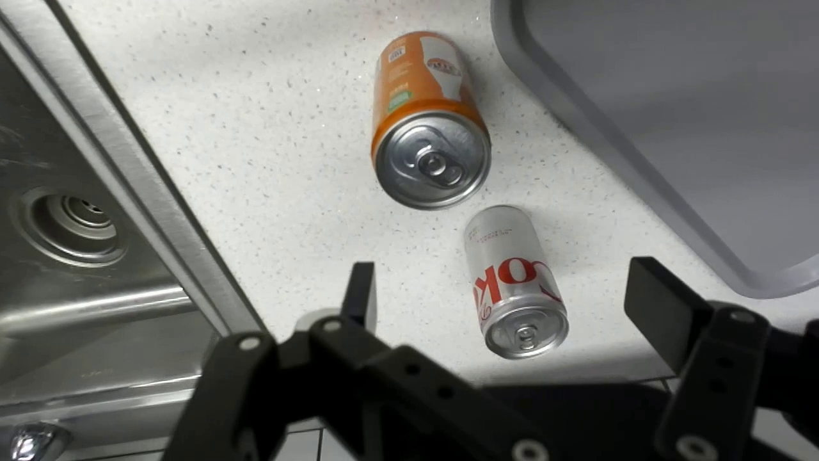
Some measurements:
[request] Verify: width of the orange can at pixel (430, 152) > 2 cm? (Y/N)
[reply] Y
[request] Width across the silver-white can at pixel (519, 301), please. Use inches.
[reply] About 2.1 in, judging by the image.
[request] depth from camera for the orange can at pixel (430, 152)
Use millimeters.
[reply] The camera is 210 mm from the orange can at pixel (430, 152).
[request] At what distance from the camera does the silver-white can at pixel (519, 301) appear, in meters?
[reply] Around 0.289 m.
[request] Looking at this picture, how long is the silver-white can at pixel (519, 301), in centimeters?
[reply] It's 11.3 cm long.
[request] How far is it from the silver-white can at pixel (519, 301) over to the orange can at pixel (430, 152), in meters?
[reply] roughly 0.127 m
